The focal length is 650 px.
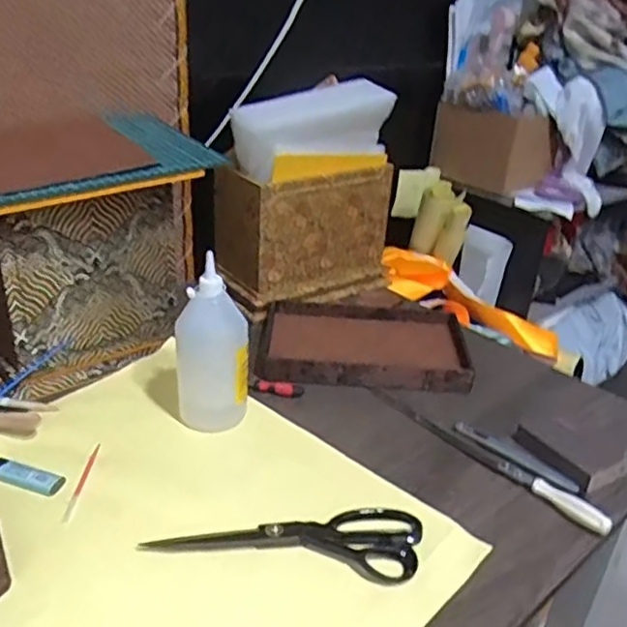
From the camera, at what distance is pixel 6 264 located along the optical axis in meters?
0.677

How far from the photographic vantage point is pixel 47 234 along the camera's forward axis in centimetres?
68.9

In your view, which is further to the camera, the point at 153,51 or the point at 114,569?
the point at 153,51

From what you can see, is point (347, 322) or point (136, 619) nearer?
point (136, 619)

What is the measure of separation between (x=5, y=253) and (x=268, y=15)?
1114 millimetres

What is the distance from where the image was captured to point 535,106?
124.2cm

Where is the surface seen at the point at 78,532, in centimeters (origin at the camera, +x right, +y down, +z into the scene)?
(-21.2, 19.8, 59.1)

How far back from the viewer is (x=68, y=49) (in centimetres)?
77.2

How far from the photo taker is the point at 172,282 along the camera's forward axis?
32.20 inches

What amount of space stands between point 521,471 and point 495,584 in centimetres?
15.4

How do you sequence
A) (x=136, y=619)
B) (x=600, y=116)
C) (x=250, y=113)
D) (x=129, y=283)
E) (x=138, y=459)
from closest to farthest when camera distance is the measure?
(x=136, y=619), (x=138, y=459), (x=129, y=283), (x=250, y=113), (x=600, y=116)

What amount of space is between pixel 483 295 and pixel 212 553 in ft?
3.118

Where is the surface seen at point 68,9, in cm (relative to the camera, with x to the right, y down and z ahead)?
(-28.4, -35.2, 75.6)

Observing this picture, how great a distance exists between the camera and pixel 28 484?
62.3cm

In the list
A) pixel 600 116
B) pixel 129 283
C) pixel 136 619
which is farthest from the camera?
pixel 600 116

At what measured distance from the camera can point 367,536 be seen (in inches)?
23.38

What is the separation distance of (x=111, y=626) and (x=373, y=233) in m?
0.676

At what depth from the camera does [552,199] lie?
127.7 centimetres

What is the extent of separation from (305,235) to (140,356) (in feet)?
0.935

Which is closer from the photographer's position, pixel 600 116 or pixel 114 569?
pixel 114 569

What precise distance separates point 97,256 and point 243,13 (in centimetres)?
107.7

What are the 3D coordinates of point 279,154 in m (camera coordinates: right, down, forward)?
(-0.045, -0.207, 0.850)

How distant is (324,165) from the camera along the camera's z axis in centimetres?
90.1
